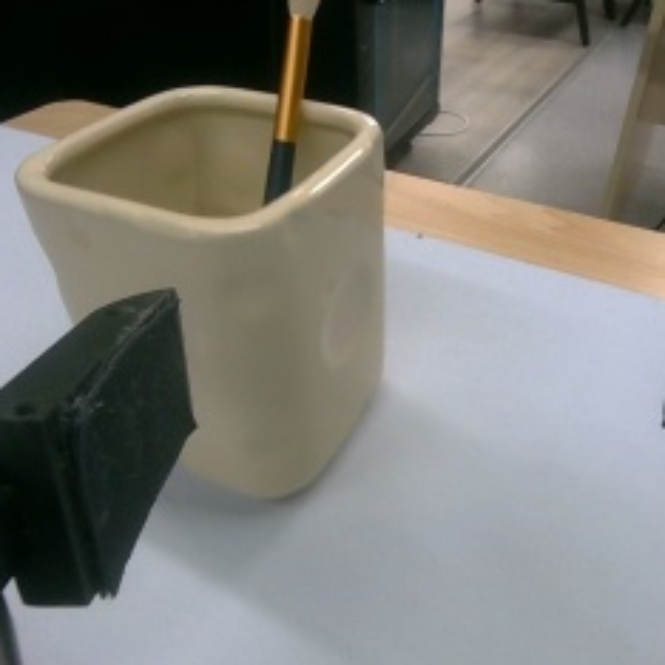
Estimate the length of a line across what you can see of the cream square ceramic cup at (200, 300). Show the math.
Physical size: about 12.7 cm
Endpoints: (200, 89), (200, 473)
Size in the image = 473 - 89 = 384 px
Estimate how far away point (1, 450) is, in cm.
6.5
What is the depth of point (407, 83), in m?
1.864
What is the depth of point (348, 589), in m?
0.187
